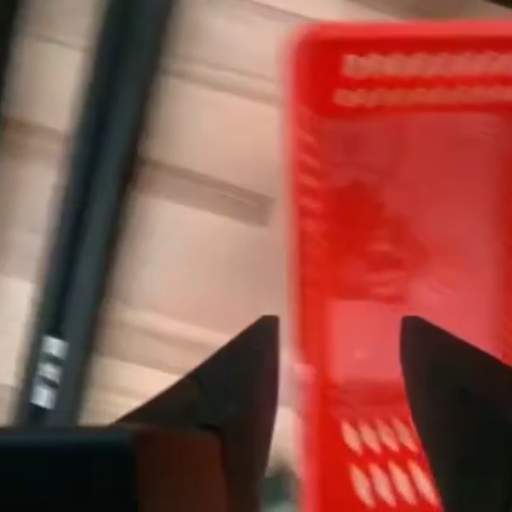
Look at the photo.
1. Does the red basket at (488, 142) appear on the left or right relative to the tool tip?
right
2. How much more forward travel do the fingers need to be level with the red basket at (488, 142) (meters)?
0.084 m
